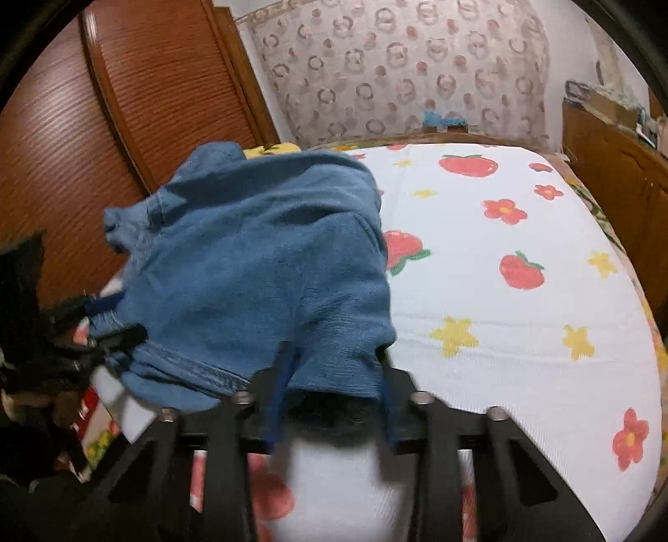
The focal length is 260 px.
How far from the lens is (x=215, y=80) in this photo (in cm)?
85.0

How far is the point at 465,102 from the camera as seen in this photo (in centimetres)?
136.8

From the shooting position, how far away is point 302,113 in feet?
6.17

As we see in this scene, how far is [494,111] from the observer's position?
1.30 metres

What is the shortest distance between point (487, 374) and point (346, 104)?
217.8 cm

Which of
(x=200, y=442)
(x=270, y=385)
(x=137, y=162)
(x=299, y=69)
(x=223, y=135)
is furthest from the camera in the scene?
(x=299, y=69)

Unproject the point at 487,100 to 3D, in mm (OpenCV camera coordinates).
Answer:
(1119, -1331, 1271)

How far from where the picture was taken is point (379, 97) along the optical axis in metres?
1.59

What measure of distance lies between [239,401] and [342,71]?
7.201 ft

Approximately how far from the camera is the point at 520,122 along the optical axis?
125.1cm

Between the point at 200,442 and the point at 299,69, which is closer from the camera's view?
the point at 200,442

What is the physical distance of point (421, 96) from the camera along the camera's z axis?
4.838ft

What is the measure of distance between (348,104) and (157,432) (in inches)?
87.63

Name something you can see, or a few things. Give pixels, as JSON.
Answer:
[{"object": "bed", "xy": [522, 334]}]

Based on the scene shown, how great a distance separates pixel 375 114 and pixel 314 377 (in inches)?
84.25

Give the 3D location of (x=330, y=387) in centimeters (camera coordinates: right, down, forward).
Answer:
(-0.1, 4.0, 9.7)

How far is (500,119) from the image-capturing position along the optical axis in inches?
52.24

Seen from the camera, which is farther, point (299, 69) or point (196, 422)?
point (299, 69)
